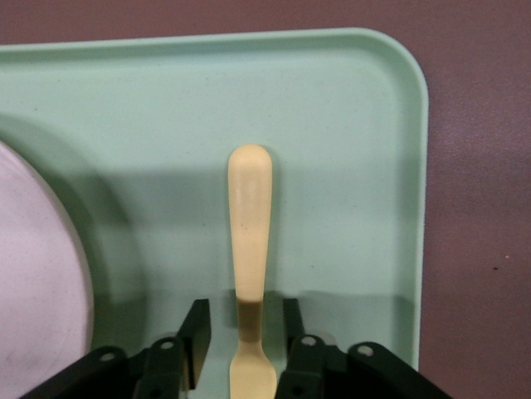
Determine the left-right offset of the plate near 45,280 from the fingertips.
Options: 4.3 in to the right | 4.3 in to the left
4.3 in to the left

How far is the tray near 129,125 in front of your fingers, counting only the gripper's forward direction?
0.5 in

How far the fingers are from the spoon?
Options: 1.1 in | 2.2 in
1.1 in

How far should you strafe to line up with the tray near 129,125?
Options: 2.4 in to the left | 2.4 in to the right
2.4 in to the left

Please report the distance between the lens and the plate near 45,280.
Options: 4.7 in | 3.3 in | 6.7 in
6.7 in

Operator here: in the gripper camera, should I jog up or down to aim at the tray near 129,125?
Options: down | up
up

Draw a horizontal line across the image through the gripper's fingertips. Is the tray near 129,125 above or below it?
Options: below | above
above

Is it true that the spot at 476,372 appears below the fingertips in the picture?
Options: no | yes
yes

